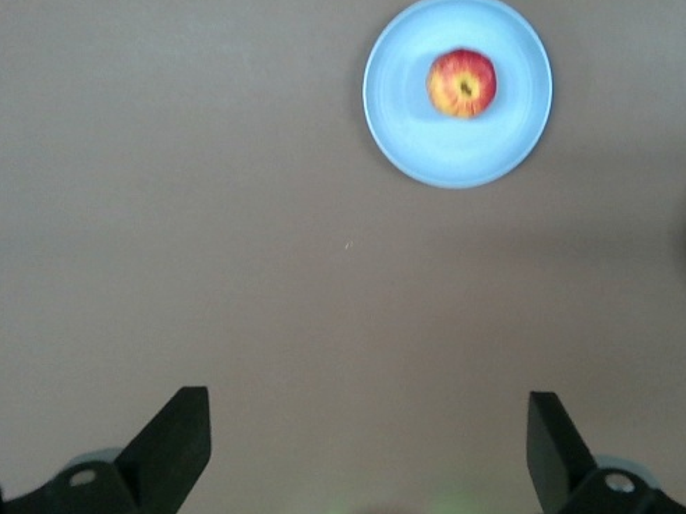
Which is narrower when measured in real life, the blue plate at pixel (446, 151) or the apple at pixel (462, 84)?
The apple.
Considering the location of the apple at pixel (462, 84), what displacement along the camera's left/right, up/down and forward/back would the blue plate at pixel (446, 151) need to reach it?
Right 0.009 m / up 0.056 m / back 0.071 m.
